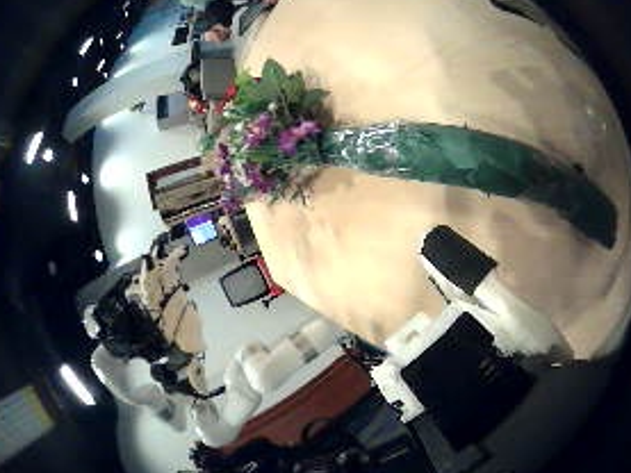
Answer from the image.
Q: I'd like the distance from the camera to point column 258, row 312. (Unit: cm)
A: 208.0 cm, roughly.
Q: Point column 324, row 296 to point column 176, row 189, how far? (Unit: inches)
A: Roughly 17.4 in in a straight line.
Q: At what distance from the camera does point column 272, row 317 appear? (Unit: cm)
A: Approximately 205.7 cm.
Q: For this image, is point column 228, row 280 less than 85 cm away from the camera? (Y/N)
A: N.
